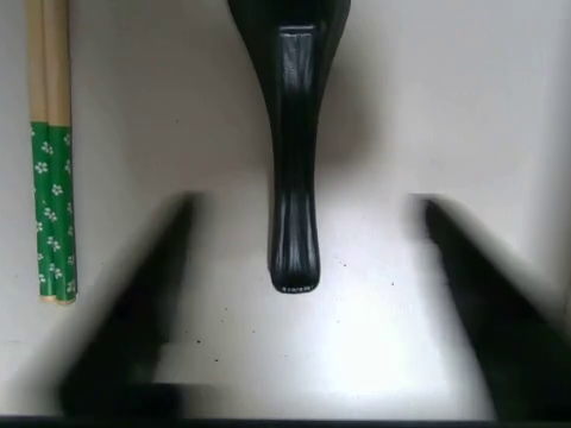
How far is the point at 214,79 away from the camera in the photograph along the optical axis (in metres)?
0.16

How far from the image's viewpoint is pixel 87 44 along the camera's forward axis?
0.15m

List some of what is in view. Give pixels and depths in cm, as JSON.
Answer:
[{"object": "spoon", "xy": [295, 167], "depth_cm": 13.2}]

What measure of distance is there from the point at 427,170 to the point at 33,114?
16.8 cm

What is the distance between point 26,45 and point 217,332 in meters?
0.15

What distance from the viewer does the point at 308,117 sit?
0.413 feet

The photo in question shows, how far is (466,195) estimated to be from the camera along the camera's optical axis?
0.595ft

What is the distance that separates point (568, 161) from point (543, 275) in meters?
0.06

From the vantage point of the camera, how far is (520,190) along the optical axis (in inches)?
7.20

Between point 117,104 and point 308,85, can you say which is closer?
point 308,85

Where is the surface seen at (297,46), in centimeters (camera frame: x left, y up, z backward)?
(-0.4, 5.1, -11.7)

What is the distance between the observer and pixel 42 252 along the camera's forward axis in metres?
0.16

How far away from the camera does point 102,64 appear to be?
0.15 meters

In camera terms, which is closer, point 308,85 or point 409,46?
point 308,85

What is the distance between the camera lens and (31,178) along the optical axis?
166 mm

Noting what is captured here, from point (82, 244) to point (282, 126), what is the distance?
4.32 inches

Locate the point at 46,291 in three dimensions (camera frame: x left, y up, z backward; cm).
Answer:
(10.4, -3.4, -16.6)
